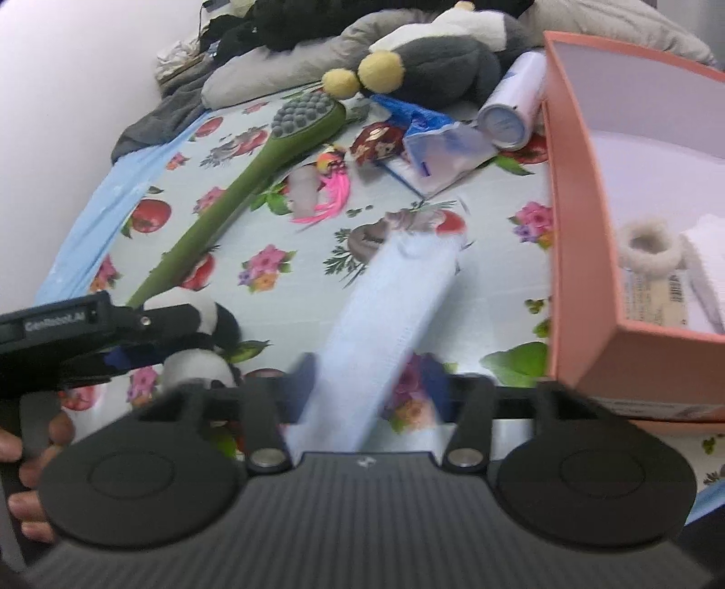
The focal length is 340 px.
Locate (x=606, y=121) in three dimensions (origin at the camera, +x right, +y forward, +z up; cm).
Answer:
(27.5, 28.5, 18.4)

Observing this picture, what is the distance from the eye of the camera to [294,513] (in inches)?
1.65

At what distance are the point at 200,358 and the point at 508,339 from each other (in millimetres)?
200

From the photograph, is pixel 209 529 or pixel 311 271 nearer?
pixel 209 529

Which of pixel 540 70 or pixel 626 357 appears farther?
pixel 540 70

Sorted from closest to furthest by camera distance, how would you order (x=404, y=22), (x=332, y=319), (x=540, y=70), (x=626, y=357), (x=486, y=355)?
(x=626, y=357) → (x=486, y=355) → (x=332, y=319) → (x=540, y=70) → (x=404, y=22)

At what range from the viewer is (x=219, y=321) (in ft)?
0.767

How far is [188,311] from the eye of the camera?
0.196 metres

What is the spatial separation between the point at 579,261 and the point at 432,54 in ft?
0.944

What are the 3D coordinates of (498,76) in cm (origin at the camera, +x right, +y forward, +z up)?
(16.9, 35.6, 26.5)

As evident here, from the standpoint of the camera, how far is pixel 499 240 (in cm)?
25.6

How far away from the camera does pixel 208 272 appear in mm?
327

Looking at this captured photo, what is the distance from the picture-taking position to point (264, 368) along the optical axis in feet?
0.797

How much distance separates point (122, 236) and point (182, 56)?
5.375ft

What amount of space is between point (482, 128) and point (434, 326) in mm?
217

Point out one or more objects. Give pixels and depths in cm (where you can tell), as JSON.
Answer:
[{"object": "fluffy white ring", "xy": [648, 249]}, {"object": "pale blue folded cloth", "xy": [390, 308], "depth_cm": 17.0}, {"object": "salmon-pink box", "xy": [585, 295], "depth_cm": 12.0}, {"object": "white can", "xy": [512, 113], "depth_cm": 28.3}]

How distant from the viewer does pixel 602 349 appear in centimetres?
8.7

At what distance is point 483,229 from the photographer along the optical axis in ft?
0.873
